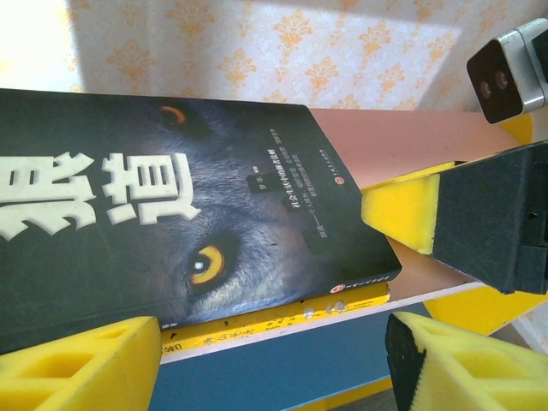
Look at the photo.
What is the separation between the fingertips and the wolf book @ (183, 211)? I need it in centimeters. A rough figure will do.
That's about 9 cm.
